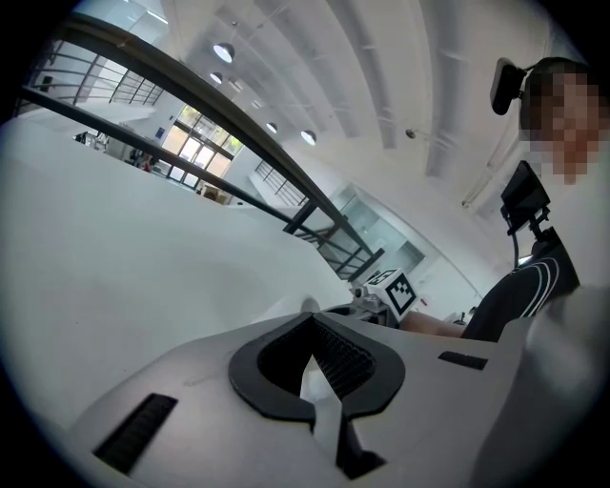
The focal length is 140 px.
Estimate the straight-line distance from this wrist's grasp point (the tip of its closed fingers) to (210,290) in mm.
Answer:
185

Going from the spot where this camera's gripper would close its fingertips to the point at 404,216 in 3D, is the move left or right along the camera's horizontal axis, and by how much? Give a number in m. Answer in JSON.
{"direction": "right", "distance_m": 2.516}

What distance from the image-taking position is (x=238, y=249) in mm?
332

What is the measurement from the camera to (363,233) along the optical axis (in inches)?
217.75

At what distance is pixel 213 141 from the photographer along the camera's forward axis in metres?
5.101

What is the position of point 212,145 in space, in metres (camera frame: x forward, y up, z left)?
(5.121, 4.495, 4.368)

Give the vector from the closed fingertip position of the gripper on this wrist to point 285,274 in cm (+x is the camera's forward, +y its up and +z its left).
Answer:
(29.1, -3.7, 7.1)

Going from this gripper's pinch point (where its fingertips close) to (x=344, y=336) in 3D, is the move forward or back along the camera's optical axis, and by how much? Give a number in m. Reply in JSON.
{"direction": "back", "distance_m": 0.038}

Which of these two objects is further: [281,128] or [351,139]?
[281,128]

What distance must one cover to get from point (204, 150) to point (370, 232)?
26.672 ft

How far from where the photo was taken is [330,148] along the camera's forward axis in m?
4.819

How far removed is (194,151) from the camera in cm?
478.1

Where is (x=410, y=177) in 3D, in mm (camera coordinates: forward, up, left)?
(3304, 1828, -2857)

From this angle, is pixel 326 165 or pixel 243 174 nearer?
pixel 326 165

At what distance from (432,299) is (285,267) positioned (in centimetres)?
377.8

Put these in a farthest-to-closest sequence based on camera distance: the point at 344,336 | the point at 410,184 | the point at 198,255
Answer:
the point at 410,184, the point at 198,255, the point at 344,336

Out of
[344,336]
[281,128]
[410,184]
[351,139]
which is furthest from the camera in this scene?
[281,128]

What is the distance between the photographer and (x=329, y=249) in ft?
16.215

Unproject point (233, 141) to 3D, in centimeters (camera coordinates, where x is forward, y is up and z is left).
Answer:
(555.3, 484.7, 353.7)

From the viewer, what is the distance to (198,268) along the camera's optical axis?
0.208m

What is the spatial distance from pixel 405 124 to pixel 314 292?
427.8 centimetres

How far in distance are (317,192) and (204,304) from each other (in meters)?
0.739

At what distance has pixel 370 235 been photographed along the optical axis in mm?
5389

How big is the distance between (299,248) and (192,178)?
770.1 centimetres

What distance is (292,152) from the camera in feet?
19.139

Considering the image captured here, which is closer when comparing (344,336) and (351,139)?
(344,336)

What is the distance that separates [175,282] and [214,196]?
7209 mm
